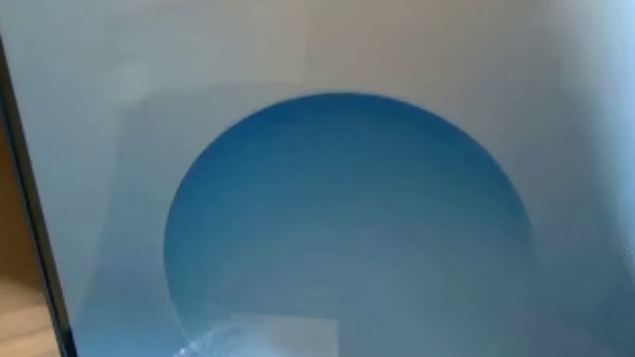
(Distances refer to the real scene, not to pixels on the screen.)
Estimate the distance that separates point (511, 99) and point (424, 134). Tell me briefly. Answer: ~0.4 inches
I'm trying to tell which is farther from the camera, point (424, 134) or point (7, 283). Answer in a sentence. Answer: That would be point (7, 283).
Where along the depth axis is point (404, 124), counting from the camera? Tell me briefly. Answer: Depth: 2.9 inches.
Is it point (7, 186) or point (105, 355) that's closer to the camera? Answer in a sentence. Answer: That would be point (105, 355).
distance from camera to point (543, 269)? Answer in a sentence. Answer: I'd say 3.0 inches.
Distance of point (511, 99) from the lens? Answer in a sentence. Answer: I'd say 2.8 inches.
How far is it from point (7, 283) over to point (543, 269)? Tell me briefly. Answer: approx 3.5 inches
